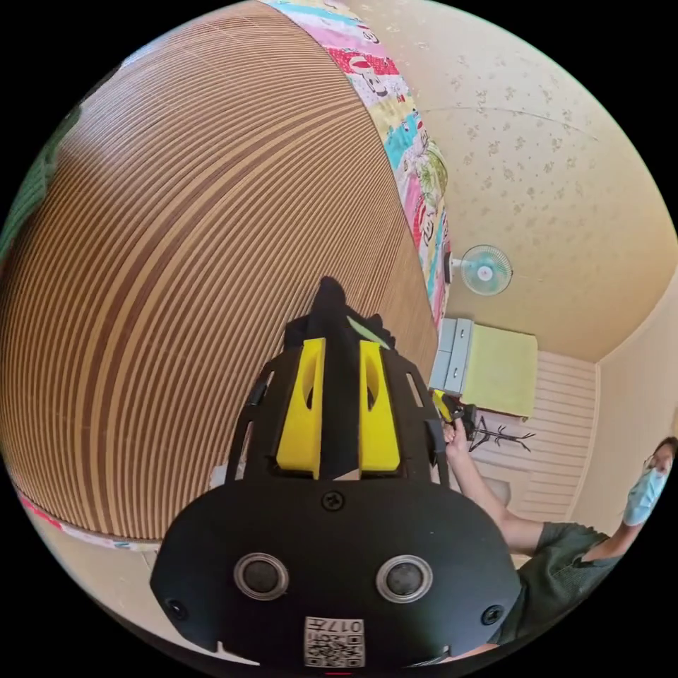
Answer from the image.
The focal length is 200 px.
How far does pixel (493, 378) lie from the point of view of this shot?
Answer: roughly 207.8 centimeters
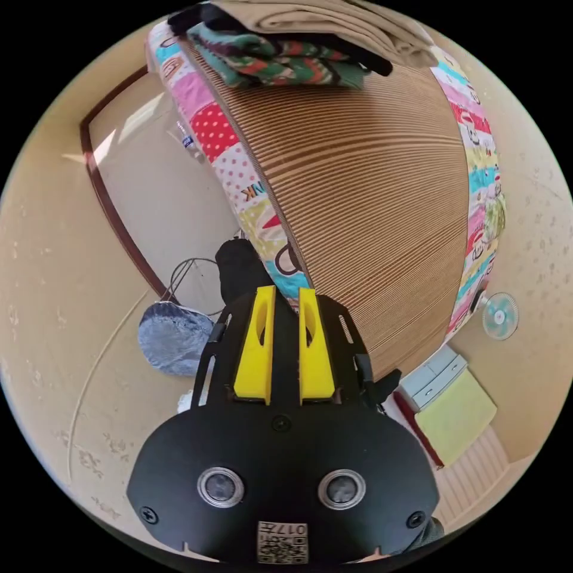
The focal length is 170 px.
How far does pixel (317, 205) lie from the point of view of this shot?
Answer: roughly 36.6 centimeters
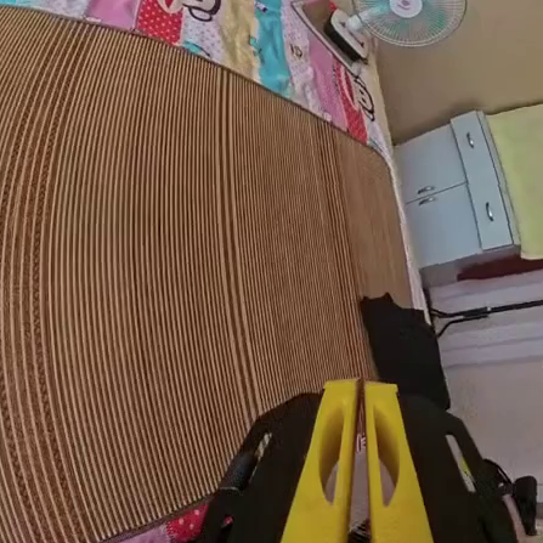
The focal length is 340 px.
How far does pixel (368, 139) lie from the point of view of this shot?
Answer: roughly 120.7 centimeters
